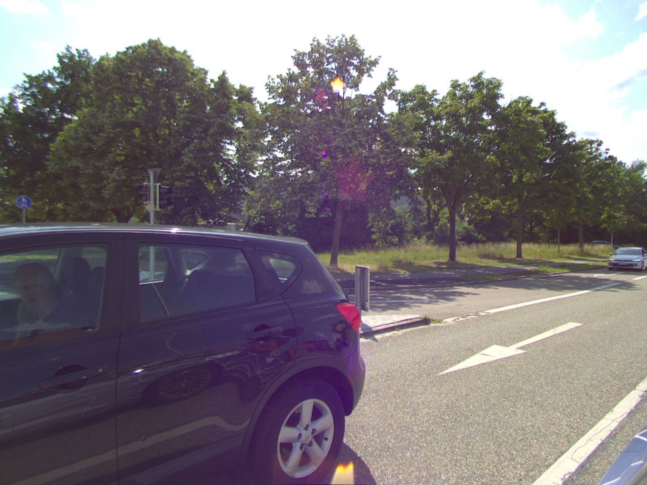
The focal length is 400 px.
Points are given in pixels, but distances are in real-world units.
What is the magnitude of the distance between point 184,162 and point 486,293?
44.8 ft

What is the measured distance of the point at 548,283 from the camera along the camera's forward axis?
15.8m

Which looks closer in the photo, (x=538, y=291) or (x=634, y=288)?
(x=538, y=291)

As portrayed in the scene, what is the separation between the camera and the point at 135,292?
3218mm

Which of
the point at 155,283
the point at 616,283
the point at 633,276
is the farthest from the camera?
the point at 633,276

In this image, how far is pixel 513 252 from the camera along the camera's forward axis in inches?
1474

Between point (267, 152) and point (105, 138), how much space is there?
8419mm

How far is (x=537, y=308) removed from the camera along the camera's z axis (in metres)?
9.33

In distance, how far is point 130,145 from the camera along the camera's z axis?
19337mm

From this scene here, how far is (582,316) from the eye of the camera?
27.2 ft

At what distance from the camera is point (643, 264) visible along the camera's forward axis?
24.1 m

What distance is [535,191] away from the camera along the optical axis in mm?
32985

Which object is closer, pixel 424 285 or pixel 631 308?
pixel 631 308

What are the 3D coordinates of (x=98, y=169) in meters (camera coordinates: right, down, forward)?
(-10.75, -3.33, 19.19)

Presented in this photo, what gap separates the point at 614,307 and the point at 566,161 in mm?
23624

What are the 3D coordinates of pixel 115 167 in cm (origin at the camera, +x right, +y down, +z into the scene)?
(-936, -328, 1813)

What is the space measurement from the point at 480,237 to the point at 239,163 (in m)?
37.3

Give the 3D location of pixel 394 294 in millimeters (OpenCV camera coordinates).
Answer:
(2118, 1493, 11953)

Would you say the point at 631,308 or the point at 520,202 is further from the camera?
the point at 520,202

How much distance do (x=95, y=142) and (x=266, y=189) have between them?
29.7 feet

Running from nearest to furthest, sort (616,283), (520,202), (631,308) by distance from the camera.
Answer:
(631,308) < (616,283) < (520,202)

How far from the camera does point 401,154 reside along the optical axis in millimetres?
16725

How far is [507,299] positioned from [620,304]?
2.61 m
